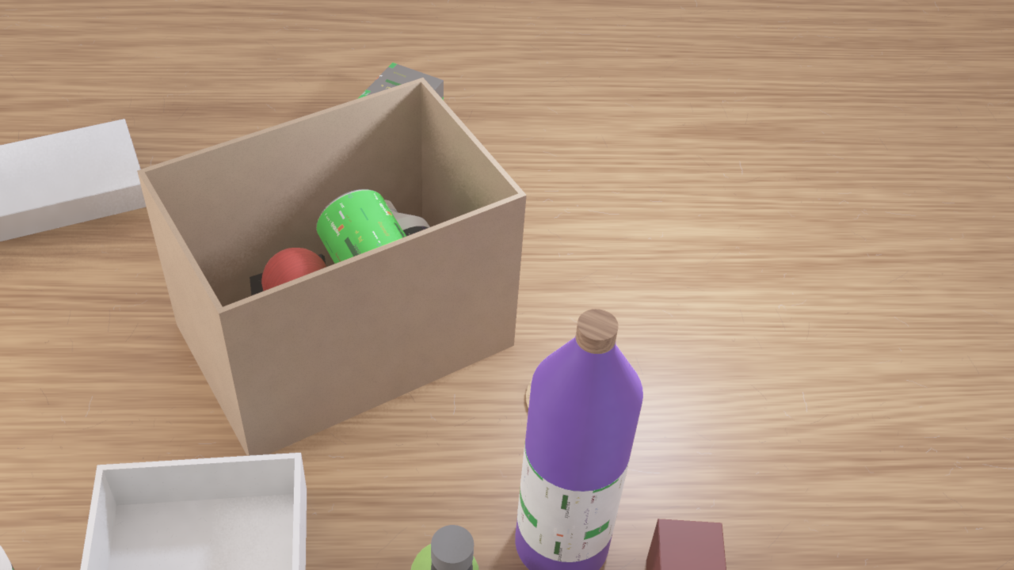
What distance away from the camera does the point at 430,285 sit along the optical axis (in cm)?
106.2

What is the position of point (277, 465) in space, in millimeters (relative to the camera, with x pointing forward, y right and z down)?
(1034, -209, 165)

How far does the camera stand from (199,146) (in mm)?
1403

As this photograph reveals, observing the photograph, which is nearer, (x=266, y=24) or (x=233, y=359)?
(x=233, y=359)

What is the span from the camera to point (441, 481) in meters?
1.092

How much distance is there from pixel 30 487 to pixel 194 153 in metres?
0.351

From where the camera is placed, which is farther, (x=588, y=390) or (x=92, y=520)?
(x=92, y=520)

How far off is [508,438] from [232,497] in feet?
0.890

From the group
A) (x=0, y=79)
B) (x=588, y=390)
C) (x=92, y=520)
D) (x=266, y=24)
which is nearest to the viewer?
(x=588, y=390)

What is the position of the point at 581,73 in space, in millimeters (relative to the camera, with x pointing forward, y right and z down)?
(1540, 102, -288)

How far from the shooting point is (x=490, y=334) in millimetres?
1173

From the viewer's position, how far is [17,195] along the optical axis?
4.187 ft

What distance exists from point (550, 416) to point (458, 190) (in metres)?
0.381

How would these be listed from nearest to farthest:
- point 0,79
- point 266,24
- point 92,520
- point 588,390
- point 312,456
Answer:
point 588,390 → point 92,520 → point 312,456 → point 0,79 → point 266,24

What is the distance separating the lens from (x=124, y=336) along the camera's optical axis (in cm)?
119.4

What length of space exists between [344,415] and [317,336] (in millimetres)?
135

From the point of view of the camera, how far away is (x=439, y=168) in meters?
1.198

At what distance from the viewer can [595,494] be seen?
91.8 centimetres

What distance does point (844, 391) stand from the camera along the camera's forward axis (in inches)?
46.88

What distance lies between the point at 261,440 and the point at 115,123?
0.507m

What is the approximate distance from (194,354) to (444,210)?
0.994 ft

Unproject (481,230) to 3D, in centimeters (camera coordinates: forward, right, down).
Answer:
(104.8, -2.4, -5.0)

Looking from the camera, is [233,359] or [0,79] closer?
[233,359]
